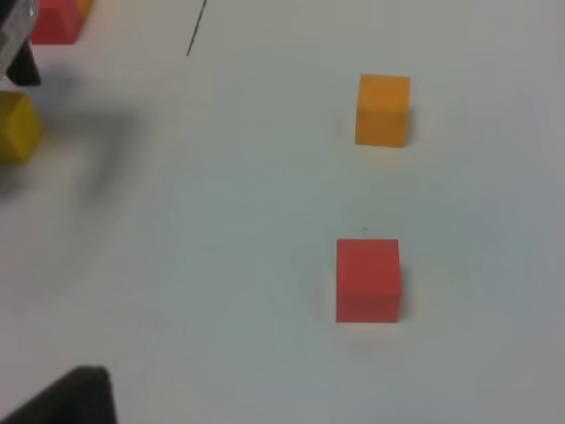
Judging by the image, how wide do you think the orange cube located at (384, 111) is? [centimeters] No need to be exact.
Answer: Probably around 4 cm.
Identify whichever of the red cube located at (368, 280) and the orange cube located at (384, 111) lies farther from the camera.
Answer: That would be the orange cube.
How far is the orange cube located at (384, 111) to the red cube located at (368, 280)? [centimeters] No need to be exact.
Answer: 16 cm or so.
